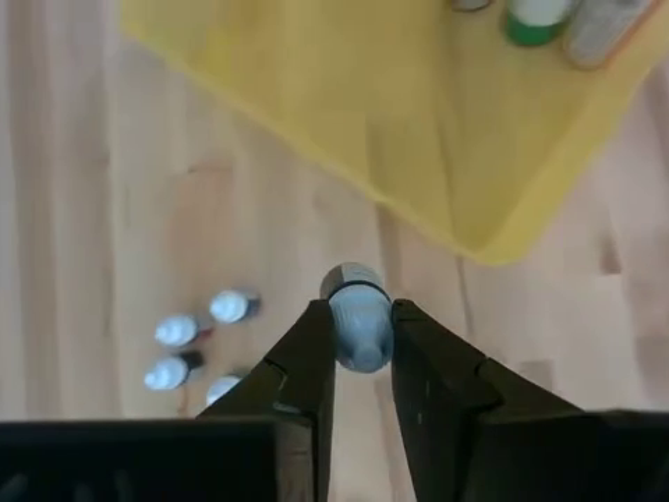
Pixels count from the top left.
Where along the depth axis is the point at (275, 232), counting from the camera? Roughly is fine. I'd estimate 29 centimetres.
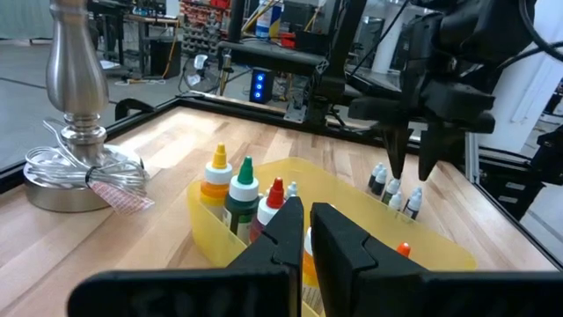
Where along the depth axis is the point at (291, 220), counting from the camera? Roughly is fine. I'd estimate 8 centimetres.
